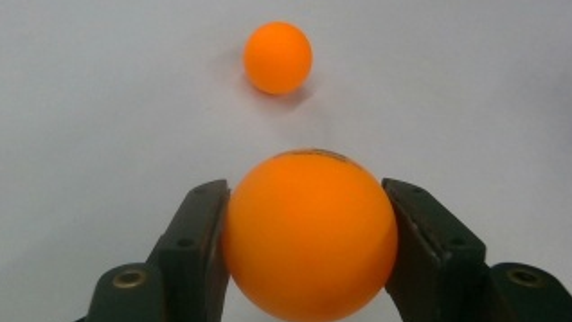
<question>The orange ball @ column 277, row 47: how wide (millimetres)?</question>
<answer>39 millimeters</answer>
<question>Tell me how far into the scene the orange ball @ column 277, row 47 sits, measured from the camera. Report lengths in millimetres.</question>
<answer>210 millimeters</answer>
